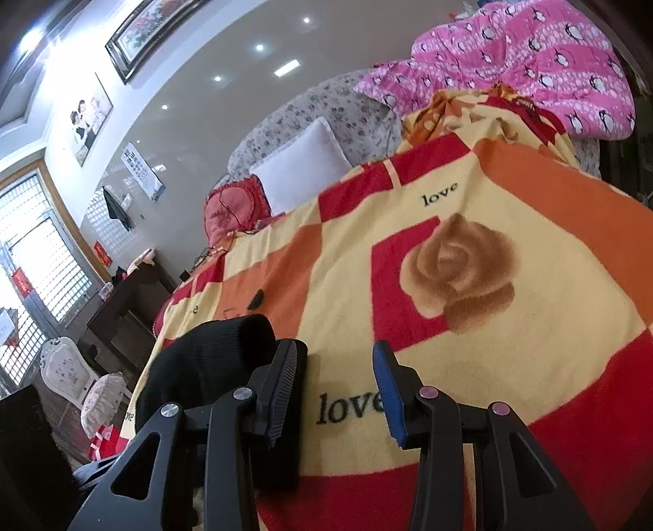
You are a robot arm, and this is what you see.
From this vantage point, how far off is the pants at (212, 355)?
approx. 174 millimetres

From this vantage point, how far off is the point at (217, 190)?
approx. 1043 millimetres

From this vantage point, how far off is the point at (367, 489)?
approx. 97 millimetres

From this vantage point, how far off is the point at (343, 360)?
approx. 184 millimetres

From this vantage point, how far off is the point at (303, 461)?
approx. 129 millimetres

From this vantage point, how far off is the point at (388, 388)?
approx. 86 millimetres

